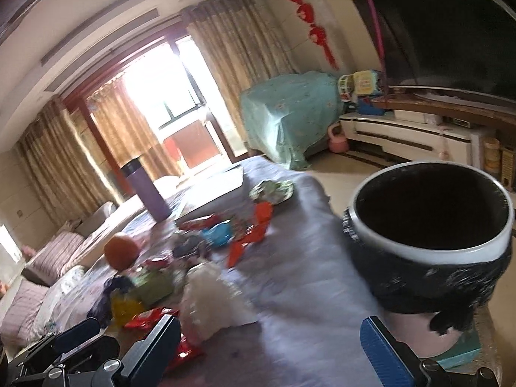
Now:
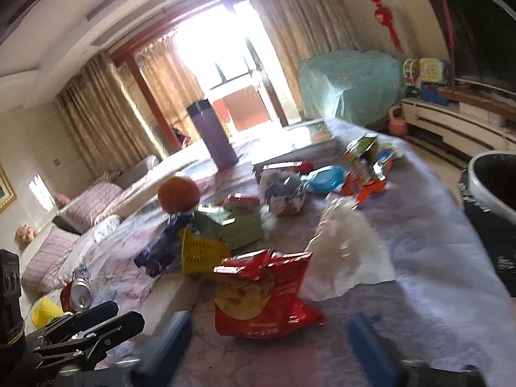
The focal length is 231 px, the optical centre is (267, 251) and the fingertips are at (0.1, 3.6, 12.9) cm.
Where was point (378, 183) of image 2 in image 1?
[254, 234]
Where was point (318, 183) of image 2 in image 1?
[214, 238]
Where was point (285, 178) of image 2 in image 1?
[185, 240]
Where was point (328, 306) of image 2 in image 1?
[206, 345]
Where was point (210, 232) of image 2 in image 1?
[132, 292]
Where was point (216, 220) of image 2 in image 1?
[135, 283]
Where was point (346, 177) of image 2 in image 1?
[237, 229]
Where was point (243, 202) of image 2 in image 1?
[154, 265]
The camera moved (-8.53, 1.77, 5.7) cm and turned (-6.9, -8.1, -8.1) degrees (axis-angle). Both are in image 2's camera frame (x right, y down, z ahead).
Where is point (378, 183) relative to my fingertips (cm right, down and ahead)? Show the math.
In image 1: (254, 234)
Lens distortion: too large to triangulate
Depth ~ 20.9 cm
Right of the camera ~ 11.3 cm
Down from the camera ~ -7.0 cm
From the fingertips = (right, down, depth) - fingertips = (11.3, -7.0, 20.9) - (0.1, 3.6, 12.9) = (11.2, -10.6, 8.0) cm
Would closing now pinch that exact spot? no
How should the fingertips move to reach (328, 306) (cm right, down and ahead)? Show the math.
In image 1: (206, 345)
Lens distortion: too large to triangulate
Depth ~ 16.3 cm
Right of the camera ~ 4.5 cm
Down from the camera ~ 4.1 cm
From the fingertips = (right, down, depth) - fingertips = (4.5, 4.1, 16.3) - (0.1, 3.6, 12.9) = (4.4, 0.5, 3.4) cm
Would closing now pinch that exact spot? no
